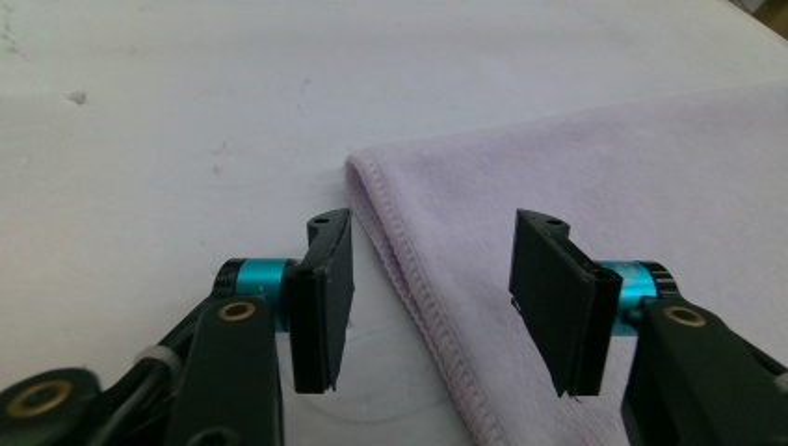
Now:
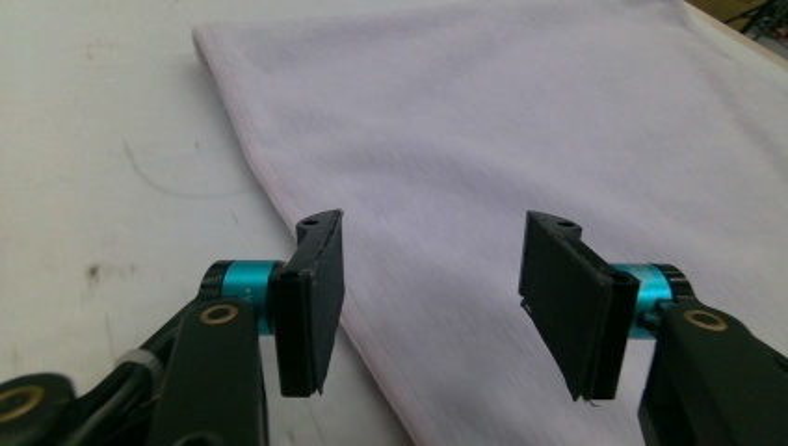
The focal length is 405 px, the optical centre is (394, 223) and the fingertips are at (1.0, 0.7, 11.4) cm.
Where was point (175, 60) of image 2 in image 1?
[315, 177]
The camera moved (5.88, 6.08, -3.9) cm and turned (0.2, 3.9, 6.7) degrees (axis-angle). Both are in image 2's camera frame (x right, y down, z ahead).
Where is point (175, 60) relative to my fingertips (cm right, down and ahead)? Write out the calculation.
In image 1: (315, 177)
Lens distortion: small
With the camera's turn undone = (315, 177) rotated by (-0.2, -3.9, -6.7) degrees = (281, 189)
Parallax in y = 189 - 60 = 129 px
Pixels from centre = 189 - 223 = -34 px
Depth = (focal length * move down - pixels from centre * move ahead) / parallax = (405 * 6.08 - (-34) * (-3.9)) / 129 = (2462.4 - 132.6) / 129 = 2329.8 / 129 = 18.1 cm
Right of the camera: about -9.9 cm
Down from the camera: about -7.4 cm
Offset = (right, down, depth) - fingertips = (-9.9, -7.4, 18.1) - (1.0, 0.7, 11.4) = (-10.9, -8.1, 6.7) cm
Would the fingertips close on that exact spot? no
